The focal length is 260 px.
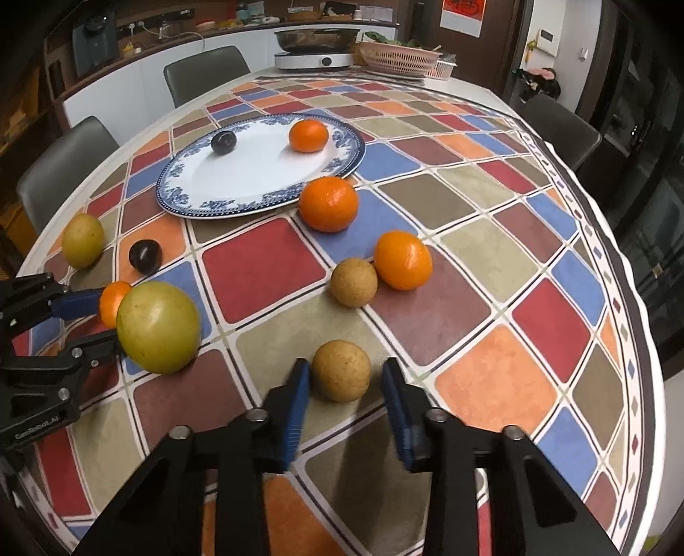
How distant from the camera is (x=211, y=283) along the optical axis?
15.3cm

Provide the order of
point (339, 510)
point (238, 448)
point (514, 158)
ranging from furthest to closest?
point (514, 158)
point (339, 510)
point (238, 448)

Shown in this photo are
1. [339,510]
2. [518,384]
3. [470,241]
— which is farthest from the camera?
[470,241]

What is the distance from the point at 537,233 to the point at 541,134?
0.549 meters

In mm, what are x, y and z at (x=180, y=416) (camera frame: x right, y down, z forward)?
(-87, 64, 108)

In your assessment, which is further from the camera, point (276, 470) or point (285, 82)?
point (285, 82)

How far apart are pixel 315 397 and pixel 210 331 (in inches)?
2.76

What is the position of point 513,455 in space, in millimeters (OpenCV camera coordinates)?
(48, 46, 54)

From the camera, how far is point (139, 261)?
14.0 cm

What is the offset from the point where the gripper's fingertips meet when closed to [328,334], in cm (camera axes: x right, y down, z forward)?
(-1.1, -1.5, 0.9)

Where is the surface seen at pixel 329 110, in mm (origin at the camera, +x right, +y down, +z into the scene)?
(-25, -278, 327)

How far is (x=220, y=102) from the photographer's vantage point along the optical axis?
0.389 meters

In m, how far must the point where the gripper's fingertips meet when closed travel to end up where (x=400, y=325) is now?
0.038

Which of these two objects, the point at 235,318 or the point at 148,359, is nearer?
the point at 148,359

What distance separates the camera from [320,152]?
237 mm

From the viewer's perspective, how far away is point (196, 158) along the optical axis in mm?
234

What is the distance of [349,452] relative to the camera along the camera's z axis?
106 millimetres

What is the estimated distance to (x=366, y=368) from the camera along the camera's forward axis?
11.0 cm

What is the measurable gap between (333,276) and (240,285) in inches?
2.33

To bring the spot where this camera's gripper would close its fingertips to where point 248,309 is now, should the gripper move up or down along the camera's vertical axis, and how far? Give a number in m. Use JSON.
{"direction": "up", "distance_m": 0.028}

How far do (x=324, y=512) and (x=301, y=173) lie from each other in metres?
0.244

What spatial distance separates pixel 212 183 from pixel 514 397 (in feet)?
0.948

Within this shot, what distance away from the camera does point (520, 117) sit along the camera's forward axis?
50.0 centimetres

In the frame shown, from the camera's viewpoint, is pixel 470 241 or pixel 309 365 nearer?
pixel 309 365

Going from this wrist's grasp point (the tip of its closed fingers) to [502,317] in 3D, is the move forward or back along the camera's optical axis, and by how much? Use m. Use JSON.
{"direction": "forward", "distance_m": 0.019}

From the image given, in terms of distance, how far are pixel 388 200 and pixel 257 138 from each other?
18.7 cm

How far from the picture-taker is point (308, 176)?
0.679 feet
